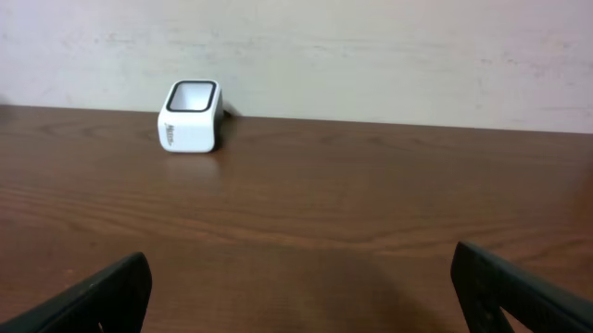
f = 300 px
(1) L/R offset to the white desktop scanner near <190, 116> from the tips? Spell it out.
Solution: sixteen centimetres left
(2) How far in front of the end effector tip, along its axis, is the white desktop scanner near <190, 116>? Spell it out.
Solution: thirty-eight centimetres
